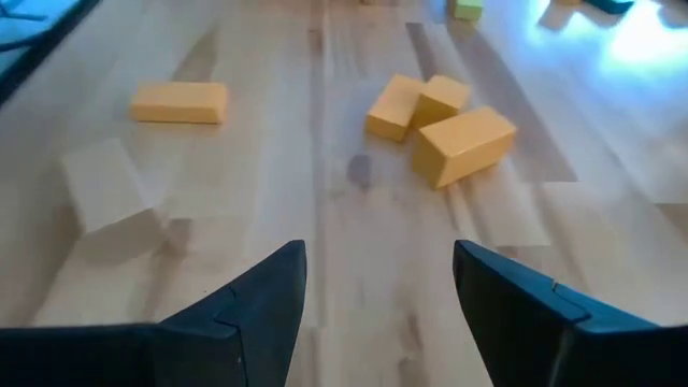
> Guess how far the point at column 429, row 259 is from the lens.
0.194 m.
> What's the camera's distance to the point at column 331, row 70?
0.307 m.
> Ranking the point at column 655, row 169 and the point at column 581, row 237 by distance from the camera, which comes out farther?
The point at column 655, row 169.
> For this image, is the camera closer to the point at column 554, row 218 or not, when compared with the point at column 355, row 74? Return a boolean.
True
